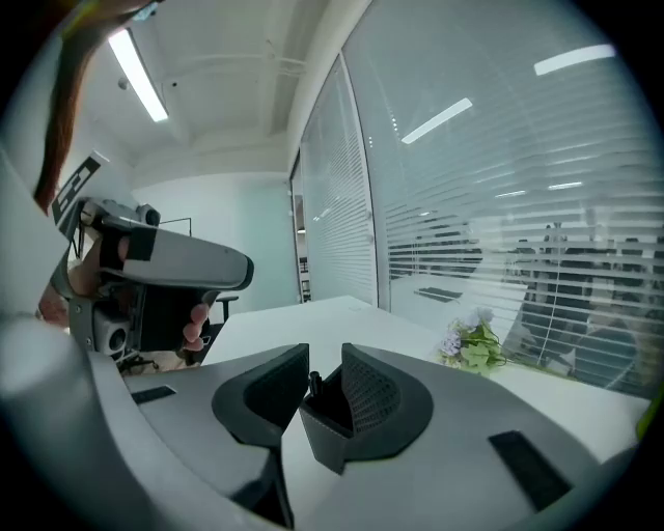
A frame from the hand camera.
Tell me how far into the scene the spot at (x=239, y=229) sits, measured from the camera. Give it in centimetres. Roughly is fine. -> 207cm
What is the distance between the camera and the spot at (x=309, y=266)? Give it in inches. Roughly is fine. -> 62in
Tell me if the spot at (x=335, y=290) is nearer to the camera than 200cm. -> yes
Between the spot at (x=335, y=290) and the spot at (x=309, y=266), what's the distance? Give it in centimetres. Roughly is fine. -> 65cm
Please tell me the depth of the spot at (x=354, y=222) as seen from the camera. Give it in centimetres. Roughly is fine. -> 72cm
